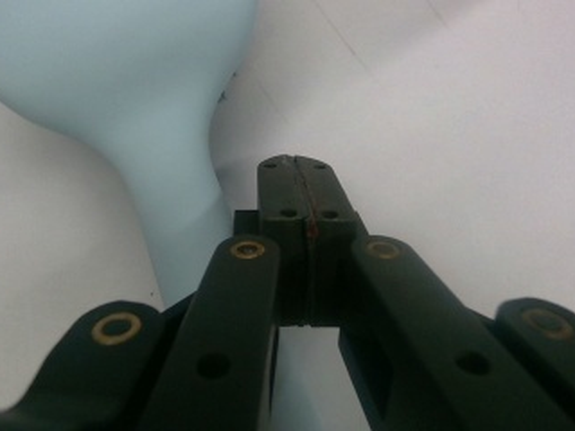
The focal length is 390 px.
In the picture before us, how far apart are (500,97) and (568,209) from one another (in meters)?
0.040

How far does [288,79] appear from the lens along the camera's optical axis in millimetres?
119

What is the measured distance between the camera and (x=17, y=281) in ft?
0.354

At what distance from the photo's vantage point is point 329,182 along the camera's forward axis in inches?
3.79

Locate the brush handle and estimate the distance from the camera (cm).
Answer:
(169, 207), 8.8 cm

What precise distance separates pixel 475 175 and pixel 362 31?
5.7cm

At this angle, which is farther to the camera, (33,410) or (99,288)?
(99,288)

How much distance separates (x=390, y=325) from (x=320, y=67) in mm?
86

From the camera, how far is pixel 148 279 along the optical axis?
0.365 feet

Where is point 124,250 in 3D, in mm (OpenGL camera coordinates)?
(-47, -10, -111)

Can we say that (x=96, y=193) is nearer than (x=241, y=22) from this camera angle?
No

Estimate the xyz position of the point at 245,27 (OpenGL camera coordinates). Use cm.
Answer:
(-0.9, 4.1, -8.4)

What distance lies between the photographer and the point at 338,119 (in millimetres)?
119

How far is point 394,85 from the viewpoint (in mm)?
122

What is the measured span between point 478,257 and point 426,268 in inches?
2.22

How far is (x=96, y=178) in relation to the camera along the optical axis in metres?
0.112

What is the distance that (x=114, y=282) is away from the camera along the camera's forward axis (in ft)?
0.362

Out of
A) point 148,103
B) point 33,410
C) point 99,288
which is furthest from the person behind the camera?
point 99,288
